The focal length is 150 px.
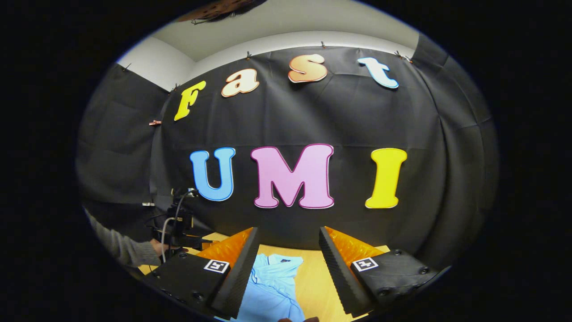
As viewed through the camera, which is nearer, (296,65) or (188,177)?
(296,65)

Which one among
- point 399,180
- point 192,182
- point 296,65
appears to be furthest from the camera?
point 192,182

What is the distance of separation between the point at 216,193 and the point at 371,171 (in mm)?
750

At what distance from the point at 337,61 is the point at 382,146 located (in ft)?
1.779

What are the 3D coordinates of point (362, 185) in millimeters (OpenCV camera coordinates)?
(318, 97, 534)

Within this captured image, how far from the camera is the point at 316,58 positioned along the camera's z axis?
0.555 metres

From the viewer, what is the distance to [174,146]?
0.752 meters

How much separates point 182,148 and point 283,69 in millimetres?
796

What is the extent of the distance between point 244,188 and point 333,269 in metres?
0.638

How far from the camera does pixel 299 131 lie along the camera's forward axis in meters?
0.591

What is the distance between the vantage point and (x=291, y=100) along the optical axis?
1.962 ft

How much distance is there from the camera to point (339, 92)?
0.536 meters

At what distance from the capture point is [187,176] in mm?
720

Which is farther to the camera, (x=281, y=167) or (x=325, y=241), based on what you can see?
(x=281, y=167)

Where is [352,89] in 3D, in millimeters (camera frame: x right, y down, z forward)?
(301, -389, 519)

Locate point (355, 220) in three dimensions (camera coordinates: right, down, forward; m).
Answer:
(0.314, 0.286, 0.548)

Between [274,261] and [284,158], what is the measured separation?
55.4 cm

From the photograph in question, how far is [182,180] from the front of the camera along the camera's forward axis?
735 mm

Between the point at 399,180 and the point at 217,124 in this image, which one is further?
the point at 217,124

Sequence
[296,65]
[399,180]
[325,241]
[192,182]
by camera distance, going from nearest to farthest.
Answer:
1. [325,241]
2. [399,180]
3. [296,65]
4. [192,182]

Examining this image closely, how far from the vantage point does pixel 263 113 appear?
2.054 feet

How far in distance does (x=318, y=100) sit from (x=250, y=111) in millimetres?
327

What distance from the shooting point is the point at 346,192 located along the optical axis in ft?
1.819
